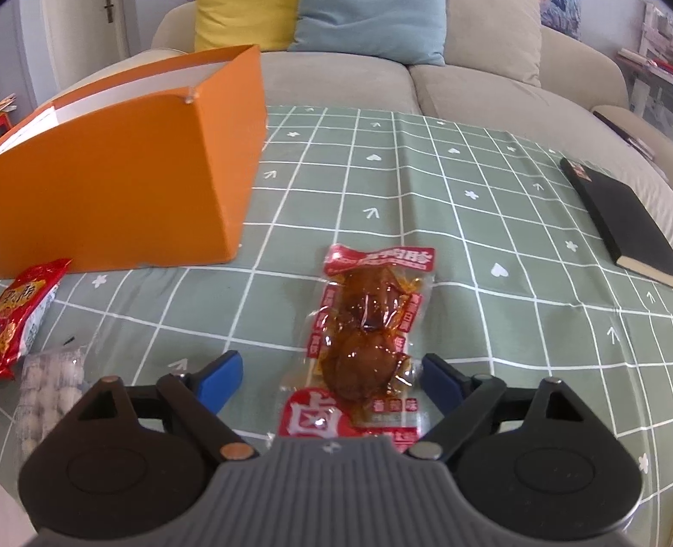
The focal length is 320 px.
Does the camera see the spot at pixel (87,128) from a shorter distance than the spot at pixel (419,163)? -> yes
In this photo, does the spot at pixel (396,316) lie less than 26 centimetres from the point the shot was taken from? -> yes
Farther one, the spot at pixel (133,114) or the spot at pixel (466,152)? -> spot at pixel (466,152)
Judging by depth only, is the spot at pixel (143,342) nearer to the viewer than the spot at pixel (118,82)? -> yes
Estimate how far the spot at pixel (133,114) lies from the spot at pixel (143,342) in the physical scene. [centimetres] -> 12.3
